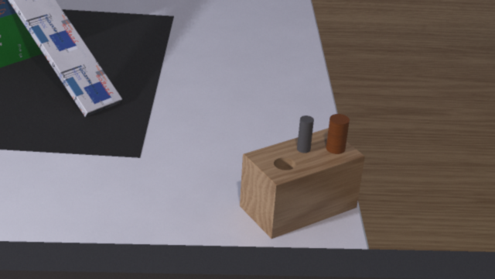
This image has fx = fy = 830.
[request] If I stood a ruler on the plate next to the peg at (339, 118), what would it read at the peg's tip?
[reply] Approx. 3.0 centimetres.
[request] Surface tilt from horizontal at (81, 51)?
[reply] Approx. 32°.
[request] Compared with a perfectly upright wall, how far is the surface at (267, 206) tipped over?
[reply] Approx. 0°.
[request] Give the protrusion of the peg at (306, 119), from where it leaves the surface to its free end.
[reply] Approx. 3.0 centimetres.
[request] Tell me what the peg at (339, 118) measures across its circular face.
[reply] Approx. 1.6 centimetres.
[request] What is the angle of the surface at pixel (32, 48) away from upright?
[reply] Approx. 0°.
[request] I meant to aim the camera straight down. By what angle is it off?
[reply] Approx. 57°.
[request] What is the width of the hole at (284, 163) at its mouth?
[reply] Approx. 1.8 centimetres.
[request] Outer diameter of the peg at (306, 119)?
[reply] Approx. 1.2 centimetres.
